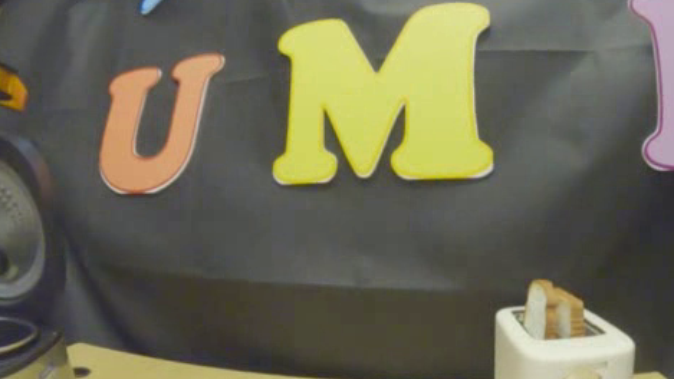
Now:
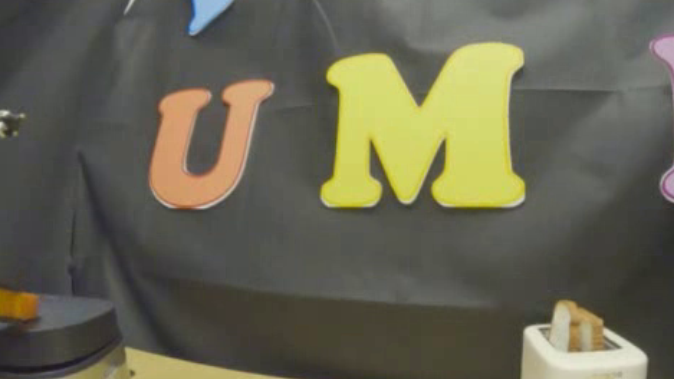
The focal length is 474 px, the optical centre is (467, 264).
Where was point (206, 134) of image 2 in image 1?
[156, 113]
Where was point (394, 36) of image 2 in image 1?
[350, 1]
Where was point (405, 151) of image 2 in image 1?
[362, 120]
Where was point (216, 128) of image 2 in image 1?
[166, 107]
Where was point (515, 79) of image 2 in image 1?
[480, 40]
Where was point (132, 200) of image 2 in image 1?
[83, 187]
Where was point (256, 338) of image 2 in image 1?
[212, 329]
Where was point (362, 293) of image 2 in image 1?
[319, 277]
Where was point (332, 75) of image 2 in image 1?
[284, 43]
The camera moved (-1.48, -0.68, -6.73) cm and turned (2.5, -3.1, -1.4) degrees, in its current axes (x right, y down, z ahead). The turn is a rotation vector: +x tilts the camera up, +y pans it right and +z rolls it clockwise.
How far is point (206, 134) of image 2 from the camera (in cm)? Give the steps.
In image 1: (156, 113)
Lens distortion: too large to triangulate
Depth ≈ 85.7 cm
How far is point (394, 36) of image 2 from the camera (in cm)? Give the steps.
In image 1: (350, 1)
Lens distortion: too large to triangulate
Depth ≈ 77.3 cm
